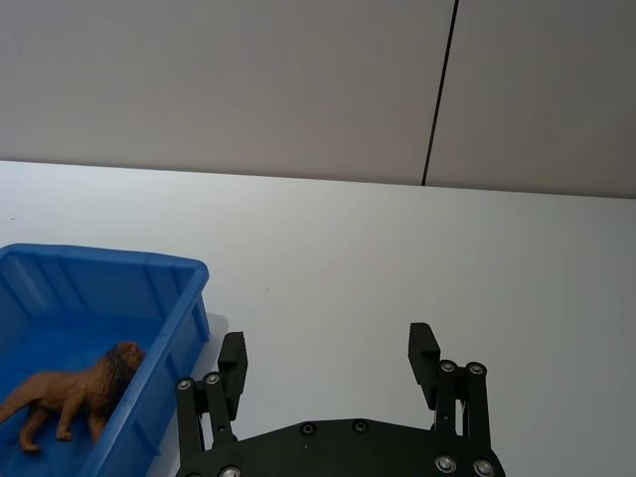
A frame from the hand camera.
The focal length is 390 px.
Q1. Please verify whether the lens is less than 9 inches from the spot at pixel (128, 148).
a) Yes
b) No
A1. b)

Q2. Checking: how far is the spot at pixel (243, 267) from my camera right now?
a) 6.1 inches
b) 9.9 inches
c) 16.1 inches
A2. c)

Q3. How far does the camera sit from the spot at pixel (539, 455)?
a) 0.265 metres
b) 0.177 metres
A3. a)

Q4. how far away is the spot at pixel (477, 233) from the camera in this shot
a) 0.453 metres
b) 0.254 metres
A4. a)

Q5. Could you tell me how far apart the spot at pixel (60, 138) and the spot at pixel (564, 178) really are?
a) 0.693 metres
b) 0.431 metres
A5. a)

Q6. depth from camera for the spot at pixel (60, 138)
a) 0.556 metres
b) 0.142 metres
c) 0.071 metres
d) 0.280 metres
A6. a)

